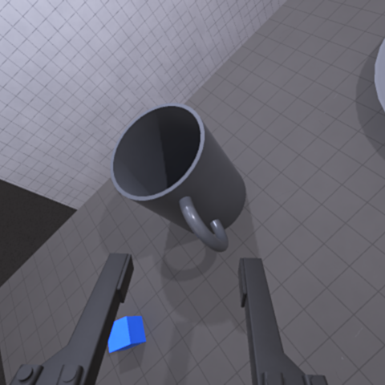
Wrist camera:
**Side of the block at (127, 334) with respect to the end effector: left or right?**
left

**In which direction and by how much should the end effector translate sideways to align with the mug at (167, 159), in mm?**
left by 34 millimeters

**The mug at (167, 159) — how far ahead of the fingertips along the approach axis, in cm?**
approx. 15.7 centimeters

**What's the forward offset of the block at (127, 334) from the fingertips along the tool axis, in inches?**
approx. 1.3 inches

